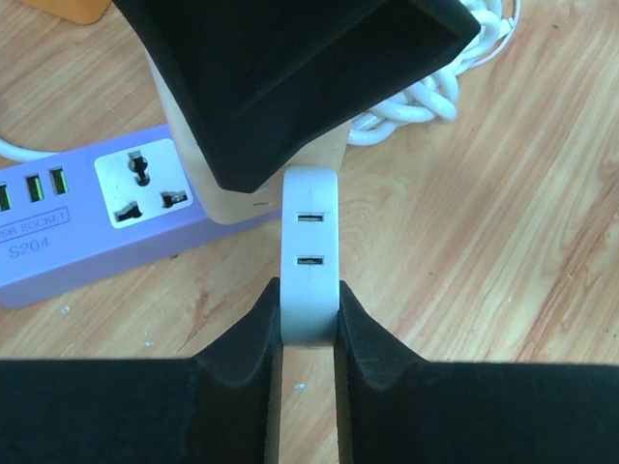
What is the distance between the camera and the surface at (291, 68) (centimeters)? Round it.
about 9 centimeters
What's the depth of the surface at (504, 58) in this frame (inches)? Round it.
about 10 inches
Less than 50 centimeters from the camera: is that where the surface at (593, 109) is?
yes
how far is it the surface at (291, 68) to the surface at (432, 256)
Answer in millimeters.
about 155 millimeters
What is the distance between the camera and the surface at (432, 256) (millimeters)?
about 217 millimeters
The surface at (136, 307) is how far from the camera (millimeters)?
about 191 millimeters
